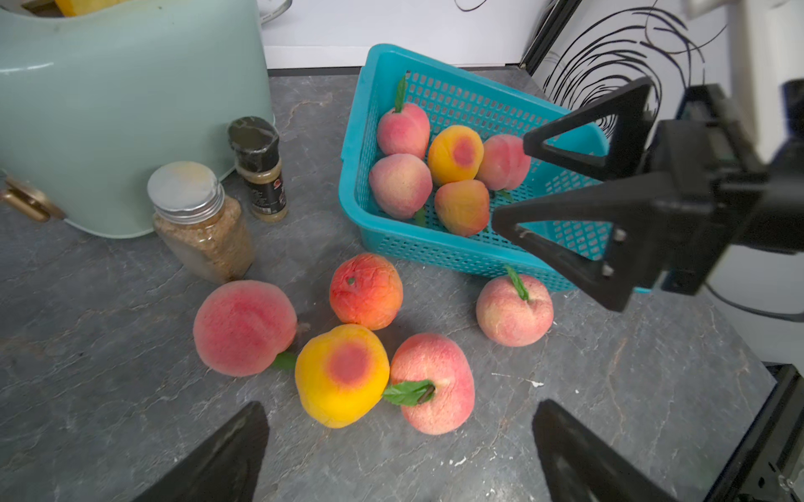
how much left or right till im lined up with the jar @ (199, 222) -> 14.4 cm to the left.
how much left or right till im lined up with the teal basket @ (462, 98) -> 8.9 cm to the right.
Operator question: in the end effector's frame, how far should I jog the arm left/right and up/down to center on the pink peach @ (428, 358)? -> 2.5 cm to the right / 9.4 cm down.
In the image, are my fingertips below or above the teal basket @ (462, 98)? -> Below.
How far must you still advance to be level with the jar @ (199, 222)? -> 12.9 cm.
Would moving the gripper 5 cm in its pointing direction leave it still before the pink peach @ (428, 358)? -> Yes.
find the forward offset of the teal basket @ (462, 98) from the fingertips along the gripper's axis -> 38.3 cm.
